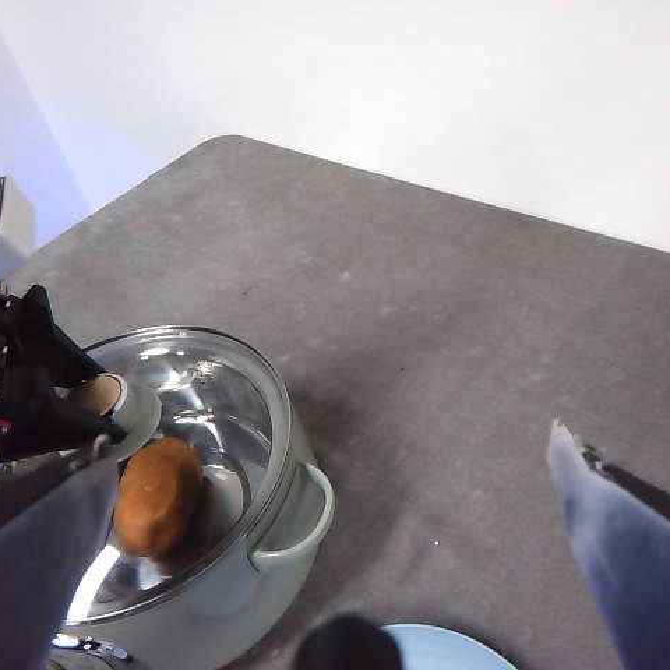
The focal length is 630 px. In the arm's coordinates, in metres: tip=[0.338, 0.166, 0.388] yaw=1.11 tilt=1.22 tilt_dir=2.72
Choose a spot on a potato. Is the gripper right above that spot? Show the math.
Potato: at (159, 496)
Spot straight below the gripper: below the image
Offset right in the image ≈ -0.153 m
Offset up in the image ≈ 0.176 m
Image right, in the arm's axes = (cos(yaw), sin(yaw)) = (cos(1.11), sin(1.11)) = (0.445, 0.896)
Image up, in the arm's axes = (-sin(yaw), cos(yaw)) = (-0.896, 0.445)
Move = offset right · image right + offset up · image up = -0.153 · (0.445, 0.896) + 0.176 · (-0.896, 0.445) = (-0.226, -0.059) m
Goal = tip + move = (0.338, 0.166) + (-0.226, -0.059) = (0.112, 0.107) m
Length of the move = √((-0.226)² + (-0.059)²) = 0.234 m
Lined up (within 0.02 m)? 0.234 ≥ 0.02, so no
